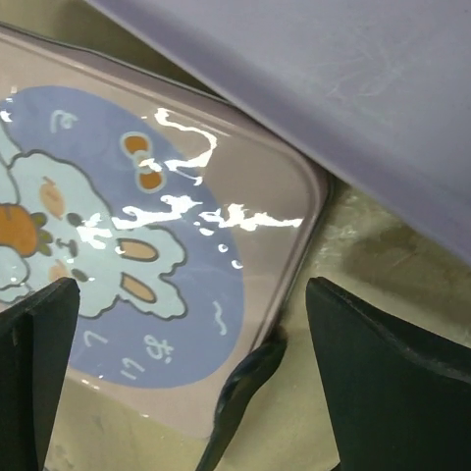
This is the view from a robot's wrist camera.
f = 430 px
<question>Is the purple tray near (435, 97) within 2 in of the gripper's line of approach?</question>
<answer>No.</answer>
